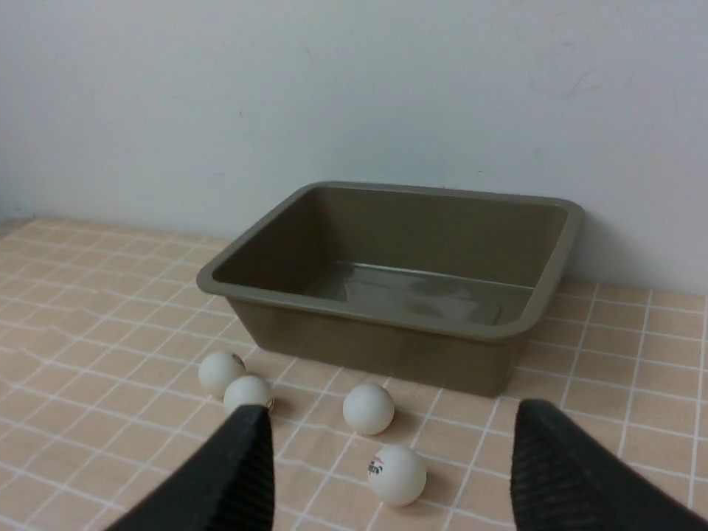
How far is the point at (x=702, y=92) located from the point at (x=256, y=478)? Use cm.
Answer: It's about 55.2 cm.
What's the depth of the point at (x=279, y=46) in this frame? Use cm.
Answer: The camera is 68.3 cm from the point at (x=279, y=46).
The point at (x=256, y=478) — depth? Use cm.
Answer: The point at (x=256, y=478) sits about 10.5 cm away.
